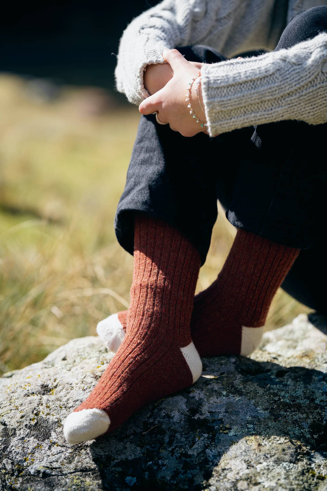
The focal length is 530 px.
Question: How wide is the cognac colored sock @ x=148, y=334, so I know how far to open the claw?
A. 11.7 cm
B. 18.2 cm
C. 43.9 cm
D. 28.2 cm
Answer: A. 11.7 cm

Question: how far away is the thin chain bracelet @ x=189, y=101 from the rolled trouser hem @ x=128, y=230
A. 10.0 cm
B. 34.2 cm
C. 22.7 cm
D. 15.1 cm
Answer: C. 22.7 cm

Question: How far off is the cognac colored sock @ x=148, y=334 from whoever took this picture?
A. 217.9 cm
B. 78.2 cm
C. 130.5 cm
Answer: B. 78.2 cm

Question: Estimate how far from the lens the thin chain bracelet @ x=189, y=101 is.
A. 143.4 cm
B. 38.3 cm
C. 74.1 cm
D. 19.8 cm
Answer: C. 74.1 cm

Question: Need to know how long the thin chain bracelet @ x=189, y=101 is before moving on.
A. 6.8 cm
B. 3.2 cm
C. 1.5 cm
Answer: A. 6.8 cm

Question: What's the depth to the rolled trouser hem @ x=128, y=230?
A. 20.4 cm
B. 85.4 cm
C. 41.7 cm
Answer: B. 85.4 cm

